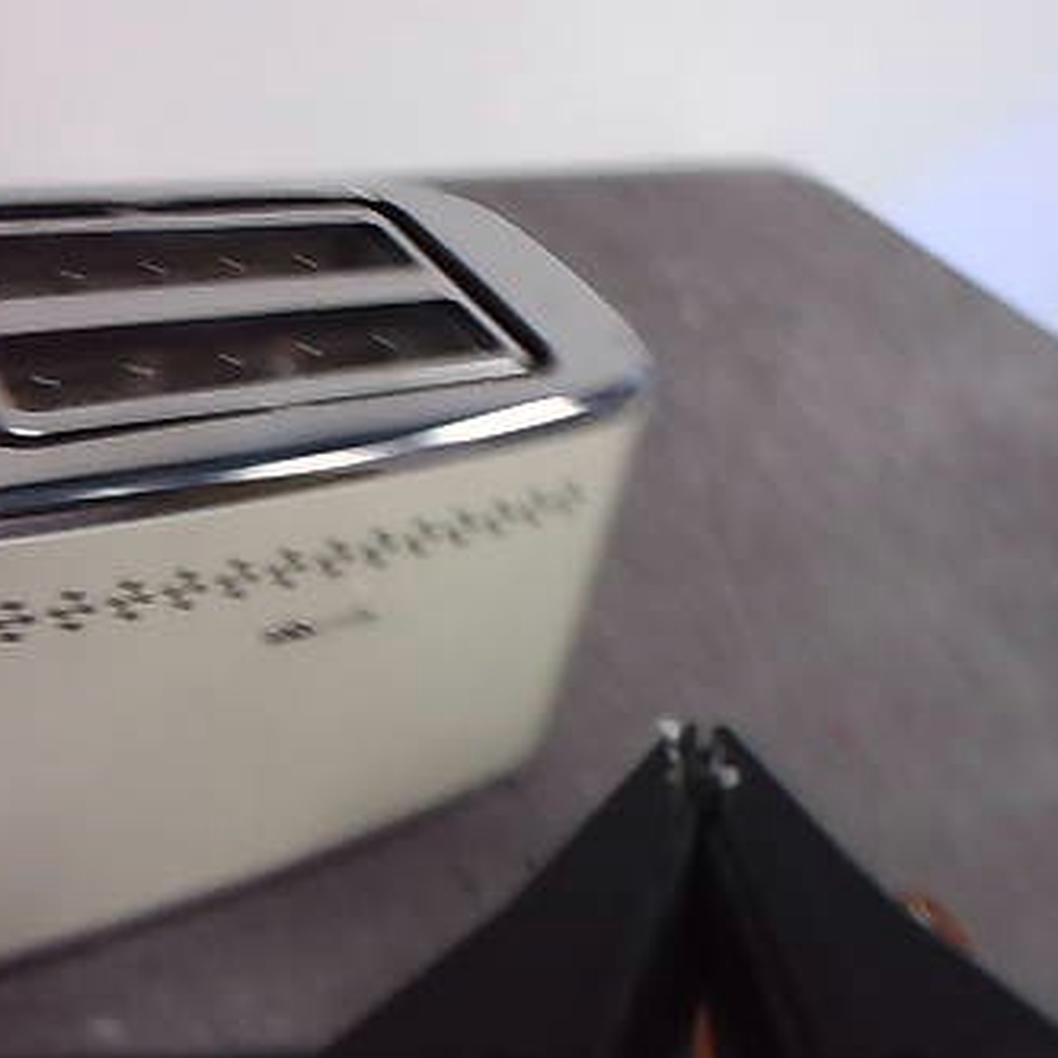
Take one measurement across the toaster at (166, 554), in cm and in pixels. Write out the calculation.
Real size ≈ 21.4 cm
Edge pixels: (151, 192), (181, 901)
Size in pixels = √((181 - 151)² + (901 - 192)²) = 710 px
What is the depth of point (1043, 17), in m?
1.251
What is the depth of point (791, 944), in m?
0.091
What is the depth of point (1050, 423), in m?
0.910
